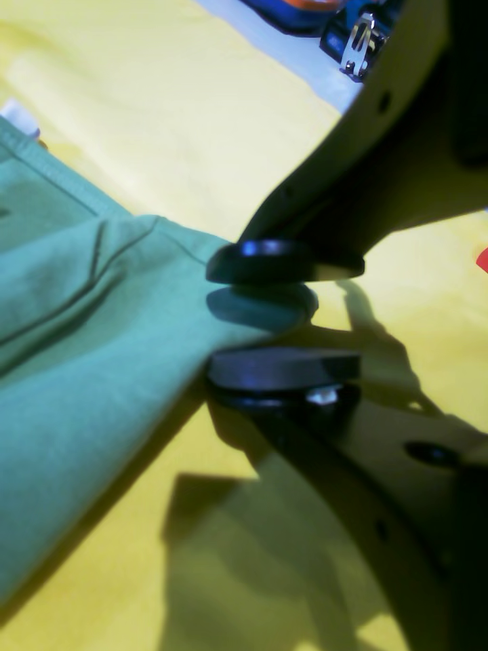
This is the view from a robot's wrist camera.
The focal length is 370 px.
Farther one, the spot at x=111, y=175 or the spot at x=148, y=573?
spot at x=111, y=175
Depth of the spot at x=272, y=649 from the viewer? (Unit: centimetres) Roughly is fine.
9
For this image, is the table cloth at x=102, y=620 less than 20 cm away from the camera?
yep
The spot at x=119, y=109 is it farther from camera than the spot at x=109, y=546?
yep
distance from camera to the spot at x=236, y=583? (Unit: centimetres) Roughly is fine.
10
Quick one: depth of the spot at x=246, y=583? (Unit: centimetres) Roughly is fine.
10
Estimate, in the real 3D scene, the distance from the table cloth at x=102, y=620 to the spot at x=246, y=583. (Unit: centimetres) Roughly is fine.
4
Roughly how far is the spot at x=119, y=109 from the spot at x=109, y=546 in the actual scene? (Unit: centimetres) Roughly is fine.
18
